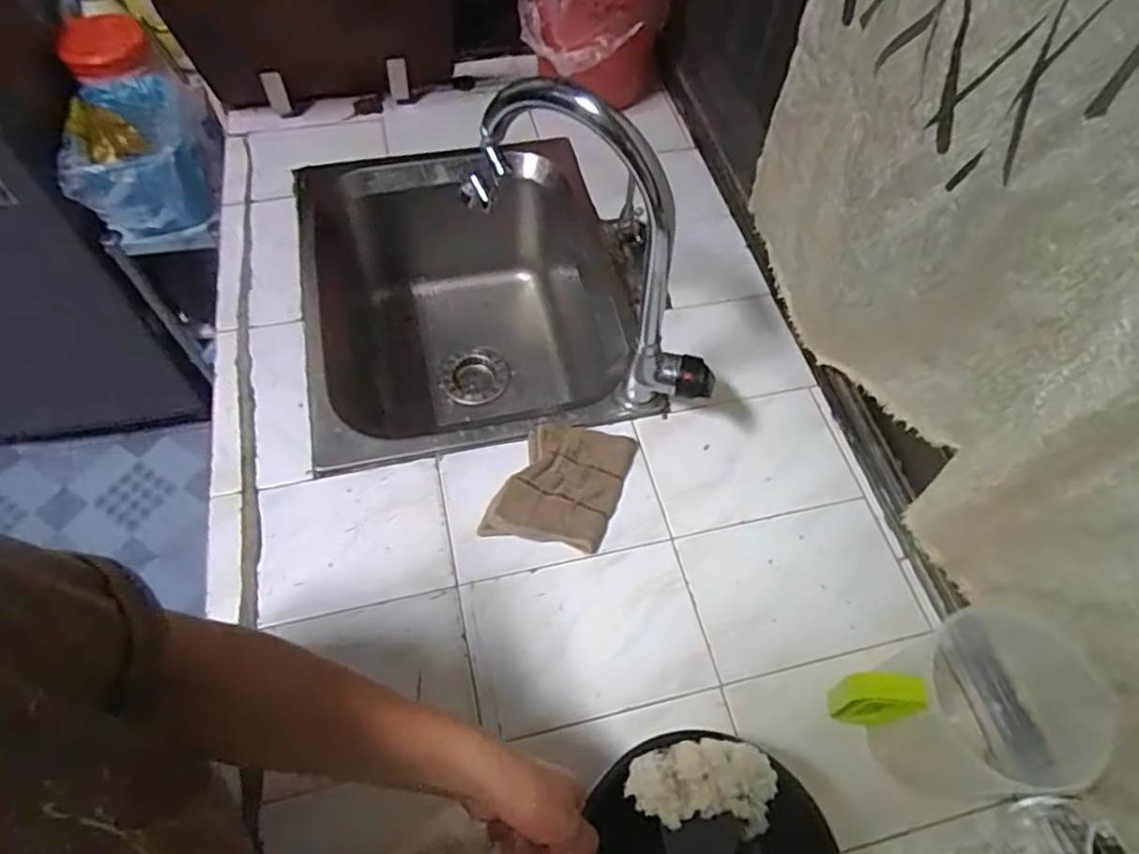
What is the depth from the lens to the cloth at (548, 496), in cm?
72.3
